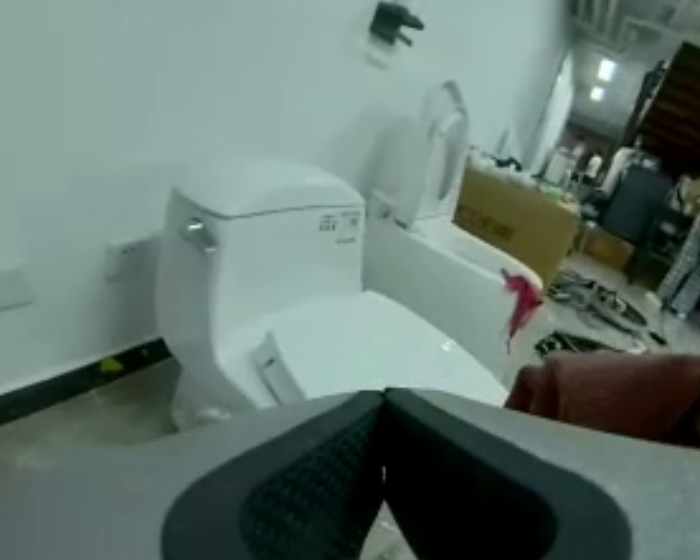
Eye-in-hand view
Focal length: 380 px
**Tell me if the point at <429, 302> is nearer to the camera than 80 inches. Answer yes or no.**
Yes

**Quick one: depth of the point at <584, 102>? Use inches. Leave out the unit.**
174.9

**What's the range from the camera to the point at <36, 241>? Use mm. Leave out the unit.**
599

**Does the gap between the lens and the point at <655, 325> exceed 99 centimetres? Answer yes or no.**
Yes

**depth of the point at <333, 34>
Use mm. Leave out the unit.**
892

